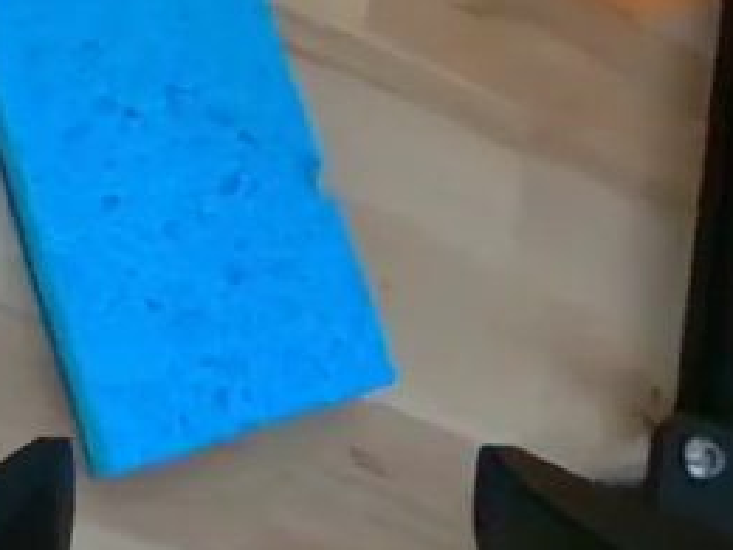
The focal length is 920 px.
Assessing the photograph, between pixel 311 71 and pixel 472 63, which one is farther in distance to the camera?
pixel 472 63

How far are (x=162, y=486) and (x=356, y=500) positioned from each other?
44 mm

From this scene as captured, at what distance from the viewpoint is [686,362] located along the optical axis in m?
0.25

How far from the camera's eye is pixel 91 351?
0.16 m

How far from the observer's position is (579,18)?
27.0 centimetres

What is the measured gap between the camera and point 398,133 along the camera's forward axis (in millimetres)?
230

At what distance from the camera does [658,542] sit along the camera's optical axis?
8.2 centimetres

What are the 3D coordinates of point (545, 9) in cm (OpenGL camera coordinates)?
(4.6, 7.1, -26.5)

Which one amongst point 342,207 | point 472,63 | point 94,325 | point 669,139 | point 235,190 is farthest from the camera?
point 669,139

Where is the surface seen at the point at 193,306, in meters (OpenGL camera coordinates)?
(-0.033, -0.006, -0.173)

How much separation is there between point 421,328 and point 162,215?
0.237ft

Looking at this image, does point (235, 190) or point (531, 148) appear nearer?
point (235, 190)

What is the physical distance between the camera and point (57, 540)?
0.301ft

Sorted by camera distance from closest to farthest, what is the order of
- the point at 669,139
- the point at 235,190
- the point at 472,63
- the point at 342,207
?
the point at 235,190
the point at 342,207
the point at 472,63
the point at 669,139

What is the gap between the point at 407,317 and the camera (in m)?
0.22

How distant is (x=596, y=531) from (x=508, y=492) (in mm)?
15

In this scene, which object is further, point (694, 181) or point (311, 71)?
point (694, 181)

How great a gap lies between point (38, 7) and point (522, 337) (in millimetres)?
135

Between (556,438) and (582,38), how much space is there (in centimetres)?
11.1

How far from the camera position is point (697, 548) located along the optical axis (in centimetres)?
8.1

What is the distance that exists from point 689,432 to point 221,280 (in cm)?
11.0

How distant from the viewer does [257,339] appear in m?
0.18

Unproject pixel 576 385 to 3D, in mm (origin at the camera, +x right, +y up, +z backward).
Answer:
(50, -27, -237)
